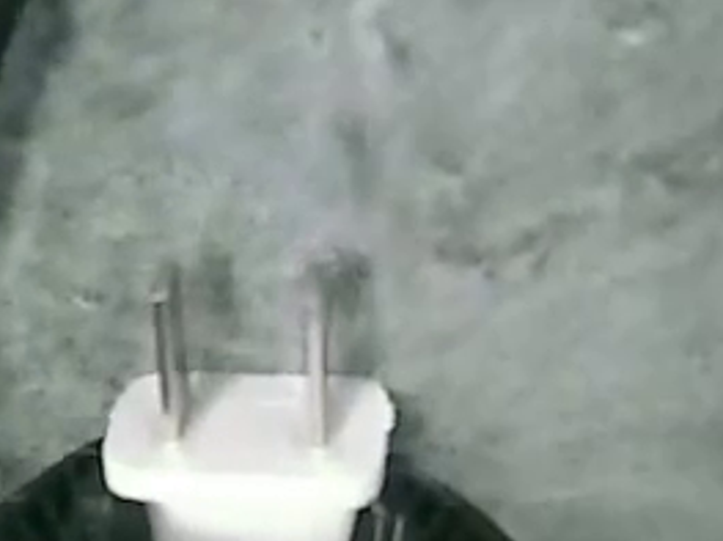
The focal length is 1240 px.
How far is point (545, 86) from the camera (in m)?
0.101
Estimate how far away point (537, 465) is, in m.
0.118
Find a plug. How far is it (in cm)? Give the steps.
Position in the image: (257, 468)
Opposite edges: (104, 441), (353, 527)
Apparent size = sqrt((353 - 104)^2 + (527 - 441)^2) = 263 px
True size ≈ 2.3 cm
Depth = focal length * true size / apparent size = 1240 * 2.3 / 263 = 10.8 cm
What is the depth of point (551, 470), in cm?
11.8
